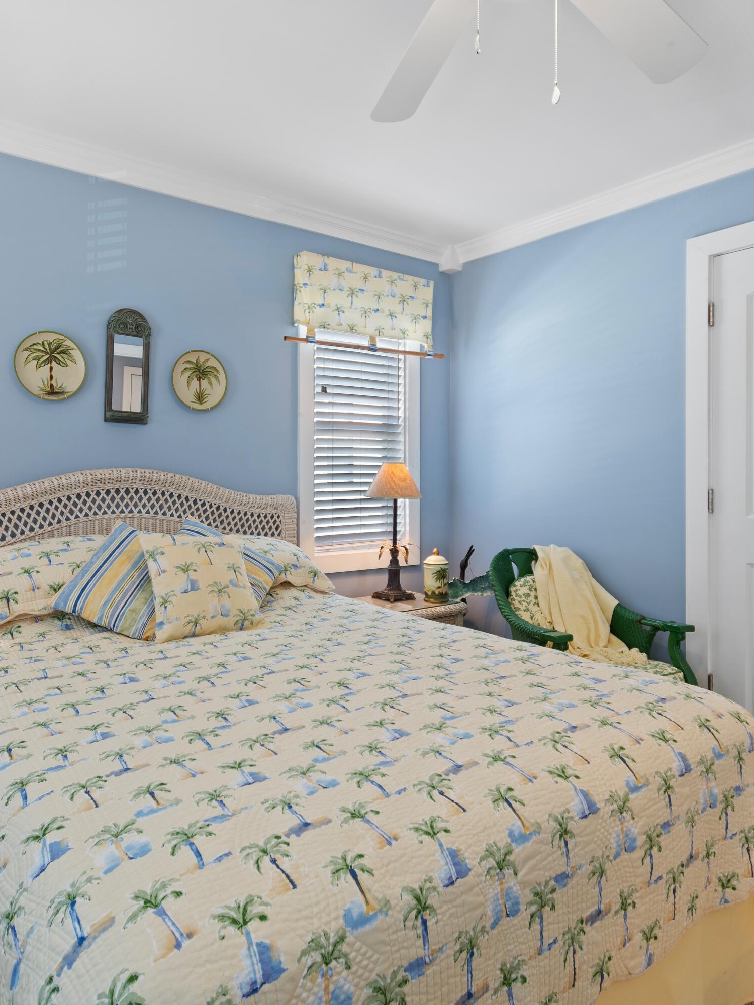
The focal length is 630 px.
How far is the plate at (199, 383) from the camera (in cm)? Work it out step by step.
Edges: (199, 350), (199, 410)
True span ≈ 26.6 cm
Span in the image = 410 - 350 = 60 px
Distance from the camera = focal length * true span / span in the image = 630 * 26.6 / 60 = 279.3 cm
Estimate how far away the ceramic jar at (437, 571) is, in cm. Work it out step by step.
Edges: (435, 547), (435, 602)
True span ≈ 25.4 cm
Span in the image = 602 - 547 = 55 px
Distance from the camera = focal length * true span / span in the image = 630 * 25.4 / 55 = 290.9 cm
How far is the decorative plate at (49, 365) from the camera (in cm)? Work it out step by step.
Edges: (13, 365), (85, 365)
True span ≈ 27.7 cm
Span in the image = 85 - 13 = 72 px
Distance from the camera = focal length * true span / span in the image = 630 * 27.7 / 72 = 242.4 cm
